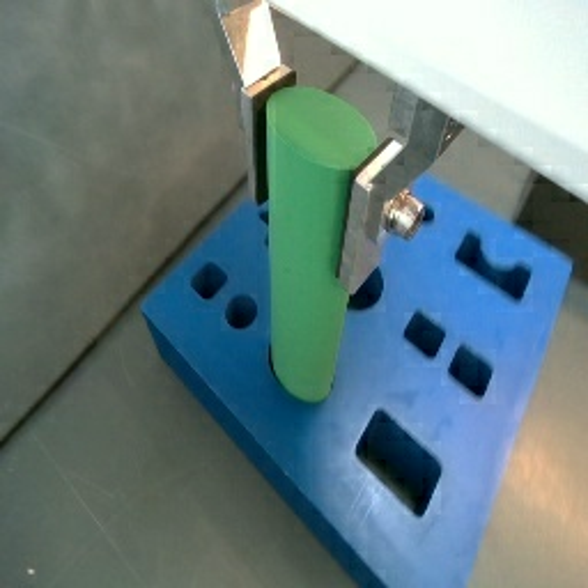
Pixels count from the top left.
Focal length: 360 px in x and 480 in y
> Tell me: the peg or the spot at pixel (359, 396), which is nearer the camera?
That would be the peg.
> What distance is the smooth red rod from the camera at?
There isn't a smooth red rod in this view.
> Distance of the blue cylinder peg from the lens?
I'd need a view that shows the blue cylinder peg, and this one doesn't.
